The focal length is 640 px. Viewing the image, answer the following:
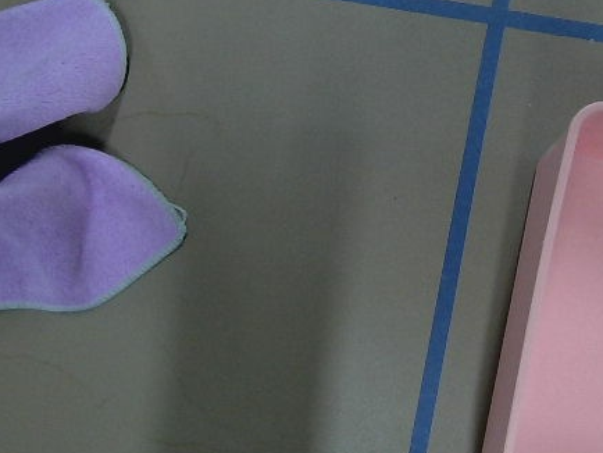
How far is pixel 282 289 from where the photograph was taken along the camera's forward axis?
391 mm

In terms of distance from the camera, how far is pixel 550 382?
0.365 metres

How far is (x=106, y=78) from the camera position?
39.1 centimetres

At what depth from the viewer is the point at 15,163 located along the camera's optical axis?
0.416 metres

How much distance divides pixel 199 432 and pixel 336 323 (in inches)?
4.17

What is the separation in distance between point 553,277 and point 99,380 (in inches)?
11.01

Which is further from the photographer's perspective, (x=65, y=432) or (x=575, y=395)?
(x=65, y=432)

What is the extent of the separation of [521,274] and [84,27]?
0.968 ft

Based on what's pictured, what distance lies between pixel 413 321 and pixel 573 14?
20.6cm

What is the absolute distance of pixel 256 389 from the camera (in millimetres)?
394

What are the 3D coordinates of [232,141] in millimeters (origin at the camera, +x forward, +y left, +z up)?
(395, 42, 52)

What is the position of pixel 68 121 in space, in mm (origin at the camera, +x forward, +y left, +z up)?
(413, 145, 66)

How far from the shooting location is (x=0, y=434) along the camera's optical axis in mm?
417

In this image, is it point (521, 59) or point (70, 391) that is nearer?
point (521, 59)

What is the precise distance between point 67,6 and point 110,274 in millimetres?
167

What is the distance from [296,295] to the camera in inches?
15.35

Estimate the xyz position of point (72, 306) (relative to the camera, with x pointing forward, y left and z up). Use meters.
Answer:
(0.405, 0.138, -0.048)

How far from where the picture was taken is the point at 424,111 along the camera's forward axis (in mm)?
377

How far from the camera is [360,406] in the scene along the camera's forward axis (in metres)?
0.385

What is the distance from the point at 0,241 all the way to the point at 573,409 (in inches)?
13.55
